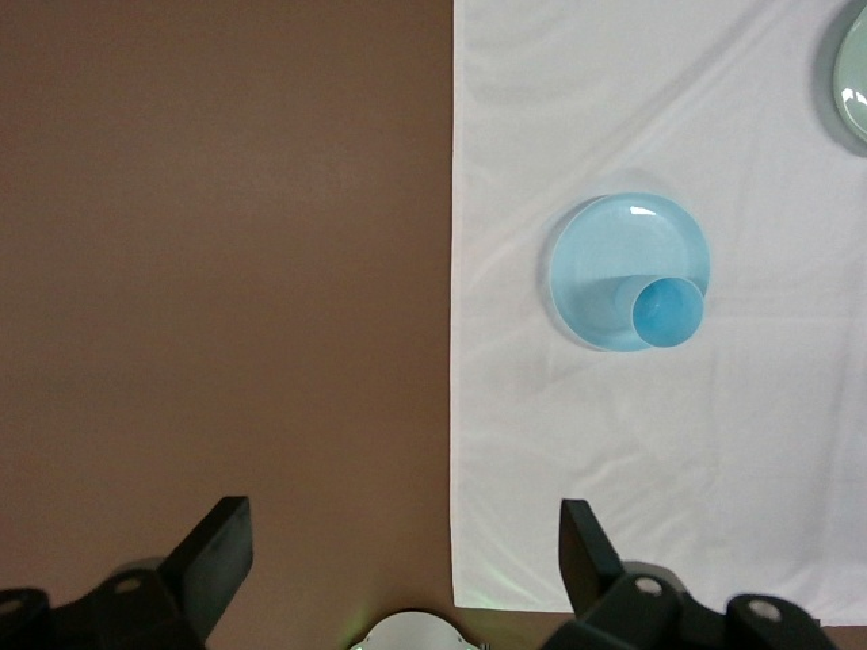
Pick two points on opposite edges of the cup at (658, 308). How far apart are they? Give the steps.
Real size ~ 7.7 cm
Edges: (656, 345), (660, 276)
Size in pixels = sqrt((660 - 656)**2 + (345 - 276)**2) = 69 px
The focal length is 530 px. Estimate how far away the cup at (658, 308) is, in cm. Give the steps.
Depth = focal length * real size / size in pixels = 530 * 7.7 / 69 = 59.1 cm
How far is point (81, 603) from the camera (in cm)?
10.5
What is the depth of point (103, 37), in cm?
57.4
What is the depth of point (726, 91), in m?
0.575
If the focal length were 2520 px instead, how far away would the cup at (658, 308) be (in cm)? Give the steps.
Depth = focal length * real size / size in pixels = 2520 * 7.7 / 69 = 281.2 cm
